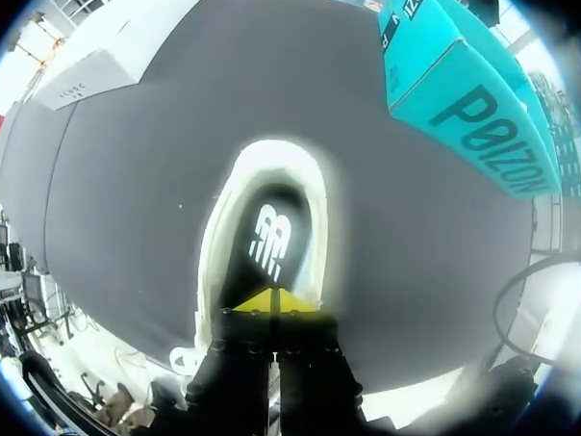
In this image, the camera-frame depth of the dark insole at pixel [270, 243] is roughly 16 cm.
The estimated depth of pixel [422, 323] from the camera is 22 cm.
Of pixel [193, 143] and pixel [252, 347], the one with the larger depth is pixel [193, 143].
